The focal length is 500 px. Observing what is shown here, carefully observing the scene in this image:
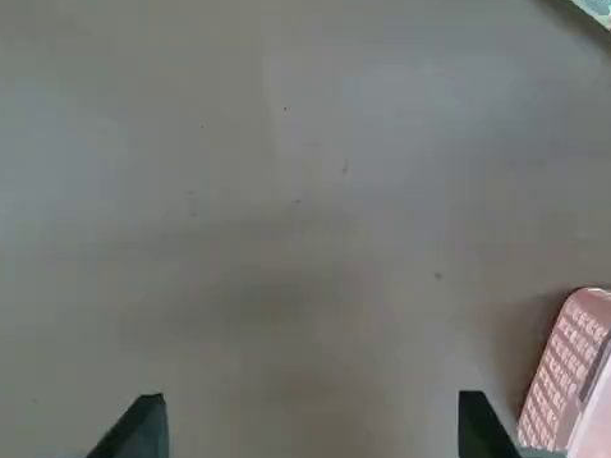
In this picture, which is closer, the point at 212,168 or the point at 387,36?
the point at 387,36

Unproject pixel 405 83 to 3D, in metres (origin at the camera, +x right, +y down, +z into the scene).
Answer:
(0.120, -0.172, 0.577)

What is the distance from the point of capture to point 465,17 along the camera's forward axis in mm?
557

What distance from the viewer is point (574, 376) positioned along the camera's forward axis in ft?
1.628

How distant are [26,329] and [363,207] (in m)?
0.473

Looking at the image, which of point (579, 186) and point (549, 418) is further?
point (579, 186)

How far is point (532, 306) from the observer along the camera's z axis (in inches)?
23.70

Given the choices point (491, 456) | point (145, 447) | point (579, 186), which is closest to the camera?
point (491, 456)

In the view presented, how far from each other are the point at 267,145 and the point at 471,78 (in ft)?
0.837

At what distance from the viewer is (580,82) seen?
1.817 feet

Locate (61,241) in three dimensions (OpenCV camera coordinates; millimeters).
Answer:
(-310, 15, 657)

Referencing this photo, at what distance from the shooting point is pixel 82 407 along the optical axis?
0.691 m

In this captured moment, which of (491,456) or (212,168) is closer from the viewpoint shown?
(491,456)

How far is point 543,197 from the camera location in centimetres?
57.9

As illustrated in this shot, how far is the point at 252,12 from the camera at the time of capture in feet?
1.916

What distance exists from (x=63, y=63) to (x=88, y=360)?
0.380 metres

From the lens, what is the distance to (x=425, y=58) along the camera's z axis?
1.869 feet

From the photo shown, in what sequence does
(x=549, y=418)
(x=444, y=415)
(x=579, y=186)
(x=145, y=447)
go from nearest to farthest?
1. (x=145, y=447)
2. (x=549, y=418)
3. (x=579, y=186)
4. (x=444, y=415)

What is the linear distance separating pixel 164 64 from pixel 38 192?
0.754ft

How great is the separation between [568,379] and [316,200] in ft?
1.138

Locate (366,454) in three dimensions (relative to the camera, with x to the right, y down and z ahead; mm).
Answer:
(82, 301, 658)

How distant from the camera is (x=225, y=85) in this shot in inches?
23.67

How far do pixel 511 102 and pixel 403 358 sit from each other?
1.129 feet
